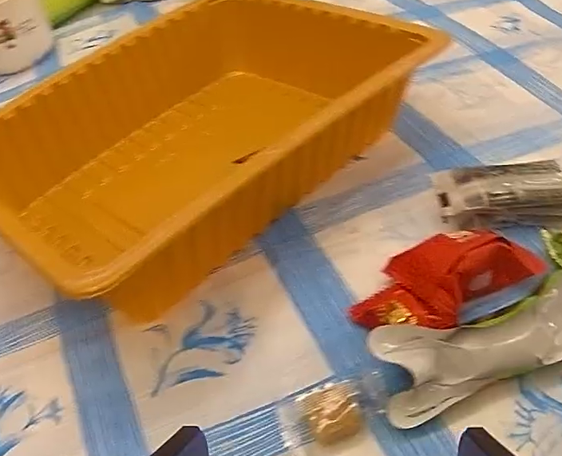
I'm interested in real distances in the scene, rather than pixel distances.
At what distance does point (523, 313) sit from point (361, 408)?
79 millimetres

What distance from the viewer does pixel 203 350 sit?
27.5 cm

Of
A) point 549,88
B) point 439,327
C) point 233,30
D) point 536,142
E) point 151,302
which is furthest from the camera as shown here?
point 233,30

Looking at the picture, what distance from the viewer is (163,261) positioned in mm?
265

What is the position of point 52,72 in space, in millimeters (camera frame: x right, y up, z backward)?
(-230, 160, -556)

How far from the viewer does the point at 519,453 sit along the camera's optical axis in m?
0.213

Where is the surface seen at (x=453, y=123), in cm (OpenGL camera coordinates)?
(11.5, 7.3, -38.8)

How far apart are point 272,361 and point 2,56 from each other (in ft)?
1.536

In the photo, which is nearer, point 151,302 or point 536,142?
point 151,302

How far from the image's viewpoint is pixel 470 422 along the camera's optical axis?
0.227 metres

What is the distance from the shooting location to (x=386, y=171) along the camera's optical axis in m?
0.356

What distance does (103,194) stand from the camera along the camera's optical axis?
379 millimetres

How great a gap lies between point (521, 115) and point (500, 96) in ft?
0.096

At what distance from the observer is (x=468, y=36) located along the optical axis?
0.489 m

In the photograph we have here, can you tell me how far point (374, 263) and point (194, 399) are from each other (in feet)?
0.372

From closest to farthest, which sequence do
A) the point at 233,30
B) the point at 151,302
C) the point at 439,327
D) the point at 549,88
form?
the point at 439,327 < the point at 151,302 < the point at 549,88 < the point at 233,30

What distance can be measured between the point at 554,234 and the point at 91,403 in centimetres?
24.7

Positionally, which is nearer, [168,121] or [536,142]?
[536,142]

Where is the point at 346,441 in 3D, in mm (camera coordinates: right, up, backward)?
(26, -86, -230)

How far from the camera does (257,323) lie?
0.283 metres

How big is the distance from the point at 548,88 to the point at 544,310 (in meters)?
0.246

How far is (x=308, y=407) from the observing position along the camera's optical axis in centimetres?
23.5

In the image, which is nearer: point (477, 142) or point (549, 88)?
point (477, 142)
